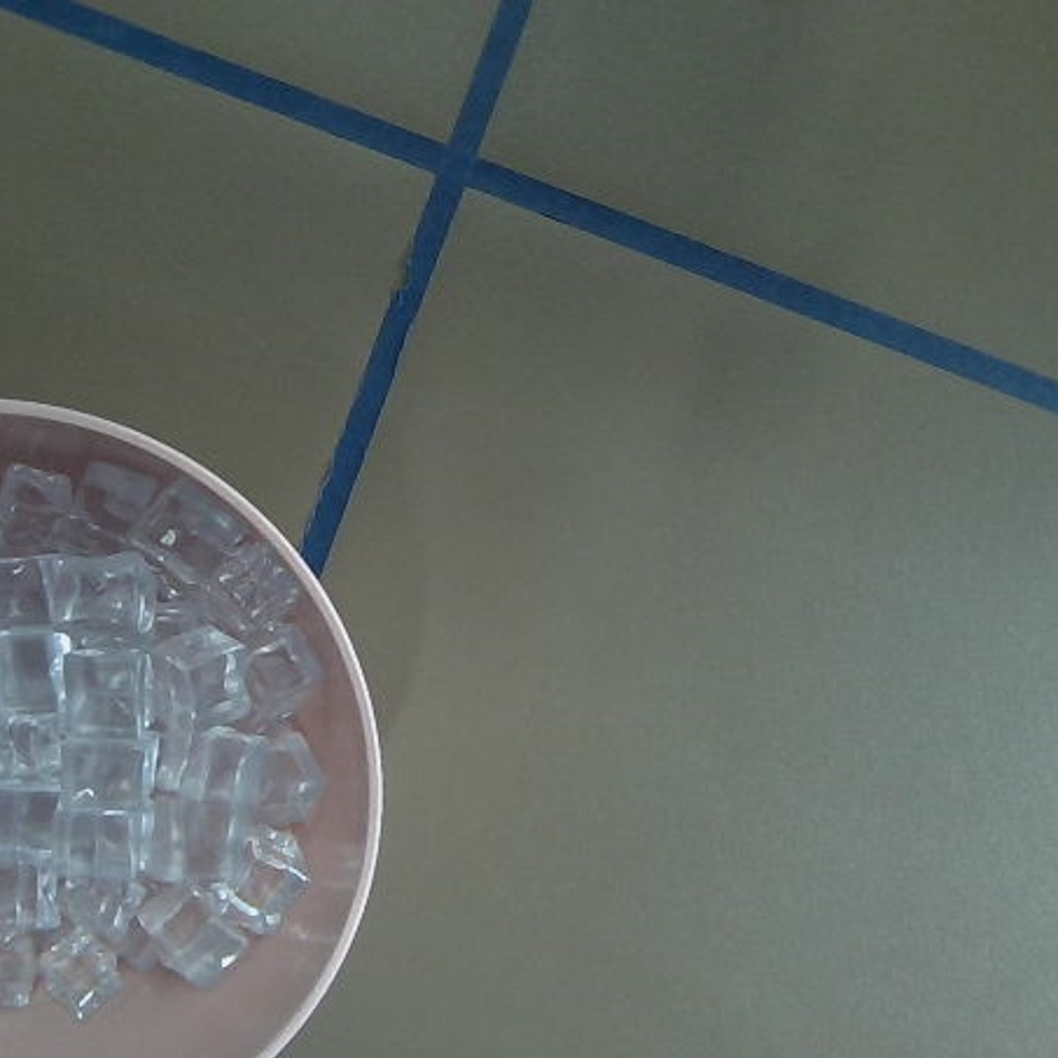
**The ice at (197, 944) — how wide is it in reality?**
2.3 centimeters

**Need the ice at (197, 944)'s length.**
3.2 centimeters

